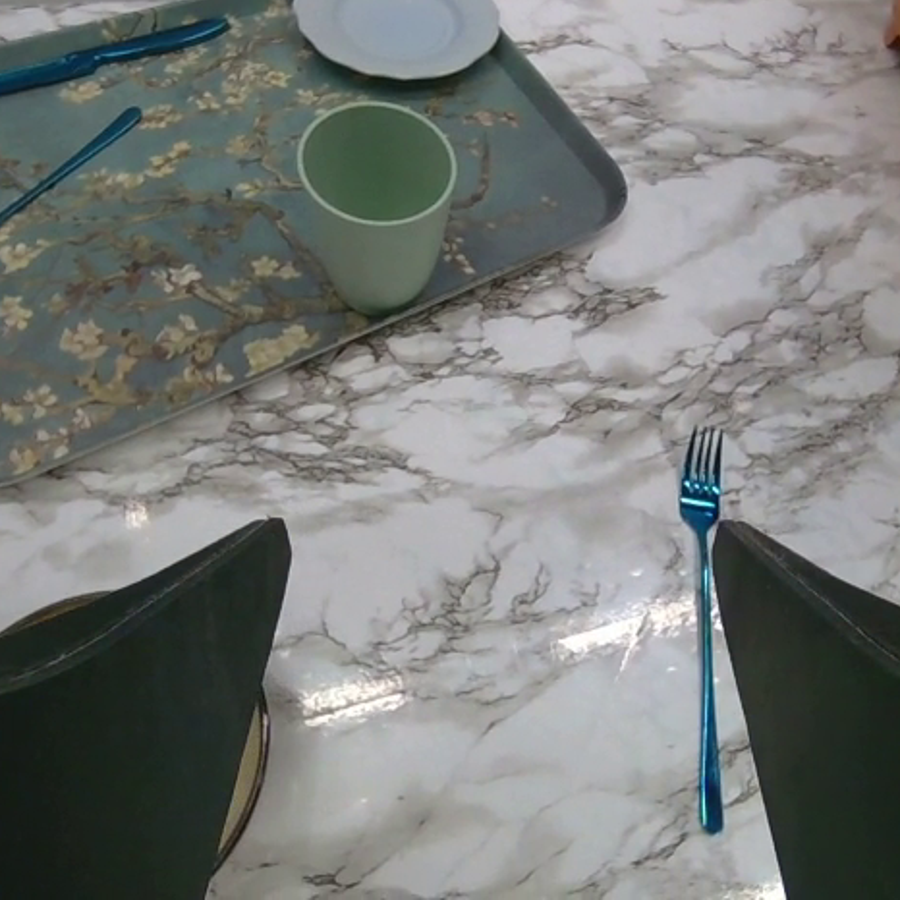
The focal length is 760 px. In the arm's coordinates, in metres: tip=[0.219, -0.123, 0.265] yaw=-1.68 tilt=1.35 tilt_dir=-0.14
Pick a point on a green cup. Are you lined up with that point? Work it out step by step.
Green cup: at (379, 167)
Where the gripper would land if it went straight down: (449, 717)
Gap right in the picture ≈ -0.055 m
Gap up in the picture ≈ 0.273 m
Picture right, in the arm's axes = (cos(yaw), sin(yaw)) = (cos(-1.68), sin(-1.68)) = (-0.109, -0.994)
Picture up, in the arm's axes = (-sin(yaw), cos(yaw)) = (0.994, -0.109)
Move = gap right * picture right + gap up * picture up = -0.055 * (-0.109, -0.994) + 0.273 * (0.994, -0.109) = (0.277, 0.025) m
New position = tip + move = (0.219, -0.123) + (0.277, 0.025) = (0.496, -0.098) m
Length of the move = sqrt(0.277^2 + 0.025^2) = 0.278 m
Lined up (within 0.02 m)? 0.278 >= 0.02, so no
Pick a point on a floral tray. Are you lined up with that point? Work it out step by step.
Floral tray: at (161, 282)
Where the gripper would land if it went straight down: (449, 717)
Gap right in the picture ≈ -0.184 m
Gap up in the picture ≈ 0.240 m
Picture right, in the arm's axes = (cos(yaw), sin(yaw)) = (cos(-1.68), sin(-1.68)) = (-0.109, -0.994)
Picture up, in the arm's axes = (-sin(yaw), cos(yaw)) = (0.994, -0.109)
Move = gap right * picture right + gap up * picture up = -0.184 * (-0.109, -0.994) + 0.240 * (0.994, -0.109) = (0.259, 0.157) m
New position = tip + move = (0.219, -0.123) + (0.259, 0.157) = (0.478, 0.034) m
Length of the move = sqrt(0.259^2 + 0.157^2) = 0.303 m
Lined up (within 0.02 m)? 0.303 >= 0.02, so no
